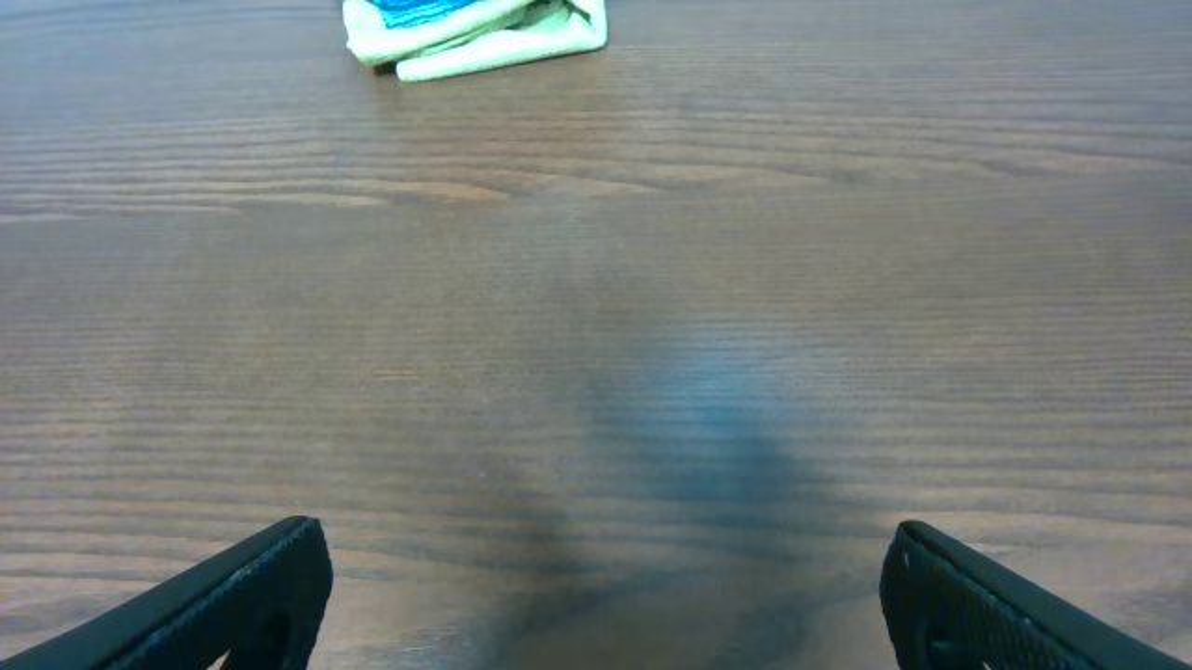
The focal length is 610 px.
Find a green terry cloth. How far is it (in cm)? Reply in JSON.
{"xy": [498, 34], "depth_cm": 36.4}
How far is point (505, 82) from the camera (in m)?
0.363
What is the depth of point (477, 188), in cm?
30.8
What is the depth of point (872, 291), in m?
0.260
